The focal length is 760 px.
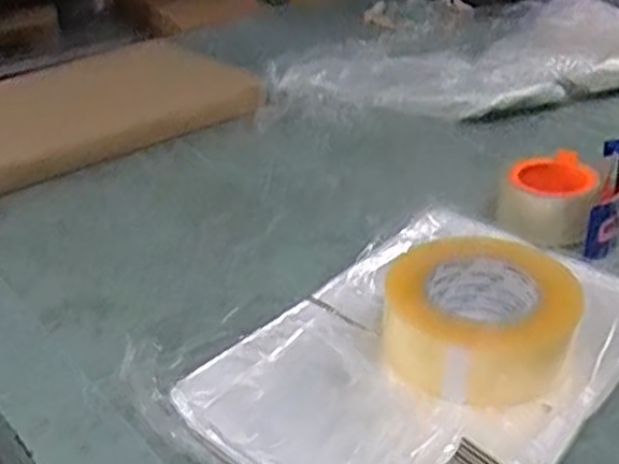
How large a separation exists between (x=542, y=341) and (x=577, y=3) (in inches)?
33.91

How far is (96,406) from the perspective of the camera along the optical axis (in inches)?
21.17

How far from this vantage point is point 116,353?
0.580 metres

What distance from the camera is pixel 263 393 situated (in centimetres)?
52.0

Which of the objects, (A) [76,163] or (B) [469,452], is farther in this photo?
(A) [76,163]

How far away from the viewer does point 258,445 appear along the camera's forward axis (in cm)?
48.4

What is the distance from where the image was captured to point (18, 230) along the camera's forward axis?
2.610ft

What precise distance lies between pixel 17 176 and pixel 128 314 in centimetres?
31.3

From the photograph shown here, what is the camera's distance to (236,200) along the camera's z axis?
2.723 feet

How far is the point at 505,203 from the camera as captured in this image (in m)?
0.728

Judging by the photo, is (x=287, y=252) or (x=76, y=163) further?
(x=76, y=163)

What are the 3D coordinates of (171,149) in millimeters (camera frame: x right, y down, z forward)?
(-174, -104, 949)

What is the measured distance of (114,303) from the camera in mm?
655

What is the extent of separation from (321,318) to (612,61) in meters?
0.630

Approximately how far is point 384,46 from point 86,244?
0.573m

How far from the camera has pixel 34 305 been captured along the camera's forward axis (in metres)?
0.665

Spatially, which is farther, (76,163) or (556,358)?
(76,163)

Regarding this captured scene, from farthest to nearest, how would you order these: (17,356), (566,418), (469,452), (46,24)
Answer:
(46,24) > (17,356) > (566,418) > (469,452)

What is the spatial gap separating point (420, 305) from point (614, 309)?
15.7 centimetres

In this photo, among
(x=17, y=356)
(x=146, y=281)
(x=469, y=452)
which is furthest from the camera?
(x=146, y=281)

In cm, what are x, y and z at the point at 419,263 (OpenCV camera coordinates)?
(7.9, 2.3, 54.8)

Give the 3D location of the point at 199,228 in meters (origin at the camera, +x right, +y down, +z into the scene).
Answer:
(-0.115, -0.004, 0.782)

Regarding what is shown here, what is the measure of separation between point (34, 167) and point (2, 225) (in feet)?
0.304
